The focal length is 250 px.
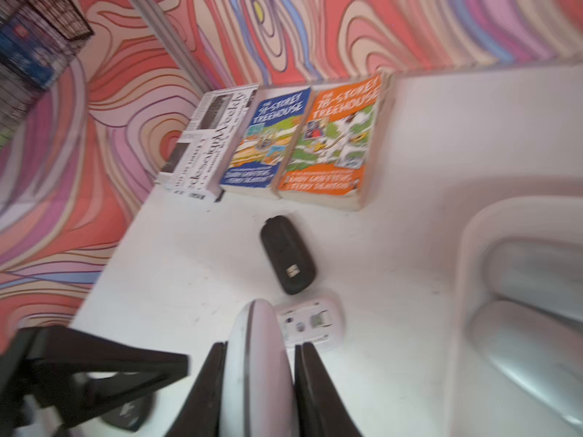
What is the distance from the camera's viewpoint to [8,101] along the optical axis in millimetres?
309

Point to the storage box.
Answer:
[470,257]

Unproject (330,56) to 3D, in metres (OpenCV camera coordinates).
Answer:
(0.072, -0.293, 0.484)

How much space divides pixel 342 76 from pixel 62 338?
0.556 metres

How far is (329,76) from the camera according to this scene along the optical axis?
1.702 feet

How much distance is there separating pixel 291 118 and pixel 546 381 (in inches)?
16.24

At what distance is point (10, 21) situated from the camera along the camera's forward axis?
28.8cm

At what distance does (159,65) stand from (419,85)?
59.5cm

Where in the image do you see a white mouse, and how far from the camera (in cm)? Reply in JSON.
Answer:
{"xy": [251, 378], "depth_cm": 6.6}

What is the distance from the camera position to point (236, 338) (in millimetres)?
77

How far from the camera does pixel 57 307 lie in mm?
513

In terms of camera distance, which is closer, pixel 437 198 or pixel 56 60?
pixel 437 198

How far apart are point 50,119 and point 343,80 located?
59.5 centimetres

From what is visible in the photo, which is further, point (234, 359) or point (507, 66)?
point (507, 66)

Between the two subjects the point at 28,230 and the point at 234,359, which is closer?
the point at 234,359

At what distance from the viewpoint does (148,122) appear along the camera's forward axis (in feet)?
1.978

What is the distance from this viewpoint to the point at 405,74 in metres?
0.447

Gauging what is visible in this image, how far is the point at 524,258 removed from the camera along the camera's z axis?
0.255m

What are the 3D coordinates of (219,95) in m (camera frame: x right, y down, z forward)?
(-0.174, -0.273, 0.568)
